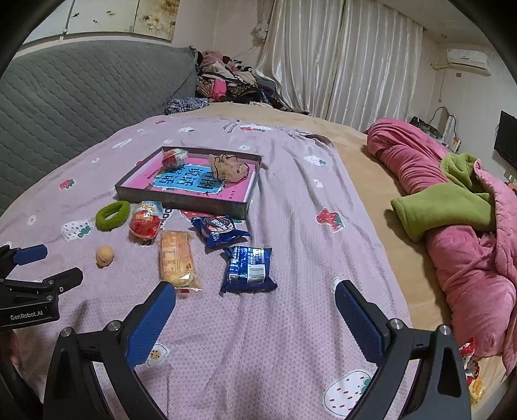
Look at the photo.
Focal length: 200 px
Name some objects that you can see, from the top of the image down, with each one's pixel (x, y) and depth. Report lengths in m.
1. clothes pile: [220, 78], 1.538 m
2. red snack package: [174, 158], 0.449 m
3. green hair tie: [114, 215], 0.329 m
4. red snack package: [145, 220], 0.269 m
5. blue snack package: [216, 231], 0.288 m
6. small brown ball: [104, 255], 0.229 m
7. packaged bread: [177, 267], 0.223 m
8. blue snack package: [248, 269], 0.244 m
9. pink blanket: [288, 352], 0.183 m

